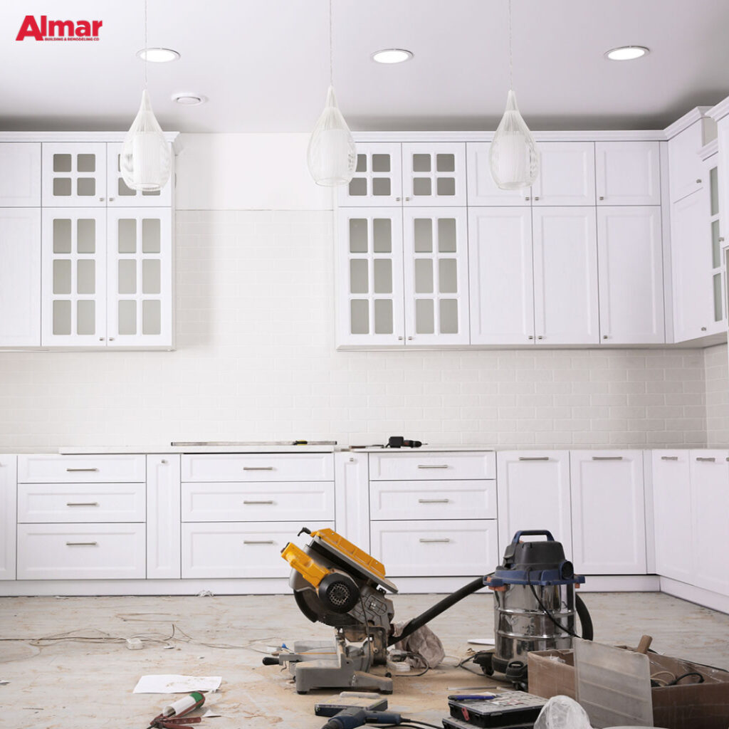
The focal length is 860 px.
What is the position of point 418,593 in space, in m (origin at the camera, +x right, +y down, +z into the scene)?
(0.32, 1.38, 5.19)

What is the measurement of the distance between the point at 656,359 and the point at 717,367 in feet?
1.27

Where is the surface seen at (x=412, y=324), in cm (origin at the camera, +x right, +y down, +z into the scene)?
(31, -25, 551)

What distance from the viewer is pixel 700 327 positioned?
206 inches

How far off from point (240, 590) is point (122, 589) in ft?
2.37

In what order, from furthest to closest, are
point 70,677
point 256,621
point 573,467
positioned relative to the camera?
point 573,467 > point 256,621 > point 70,677

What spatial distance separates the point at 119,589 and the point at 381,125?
344cm

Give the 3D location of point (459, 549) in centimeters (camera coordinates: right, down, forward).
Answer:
(58, 112, 522)

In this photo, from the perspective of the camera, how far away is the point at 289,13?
13.9ft

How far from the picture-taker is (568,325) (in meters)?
5.53

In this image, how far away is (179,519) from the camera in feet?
17.1

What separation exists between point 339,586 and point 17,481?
3165mm

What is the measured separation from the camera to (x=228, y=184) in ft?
19.3

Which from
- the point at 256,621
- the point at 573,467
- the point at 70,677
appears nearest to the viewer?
the point at 70,677

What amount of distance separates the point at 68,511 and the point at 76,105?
8.24 feet

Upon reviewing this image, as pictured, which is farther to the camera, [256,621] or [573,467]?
[573,467]

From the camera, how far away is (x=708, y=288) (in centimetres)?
513

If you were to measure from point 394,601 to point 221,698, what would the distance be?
7.53 ft

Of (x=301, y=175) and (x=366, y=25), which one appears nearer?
(x=366, y=25)

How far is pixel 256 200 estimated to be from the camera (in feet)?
19.4

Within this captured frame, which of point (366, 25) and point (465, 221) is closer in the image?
point (366, 25)

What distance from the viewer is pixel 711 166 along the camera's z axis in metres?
5.09

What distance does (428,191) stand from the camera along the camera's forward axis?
18.3 ft
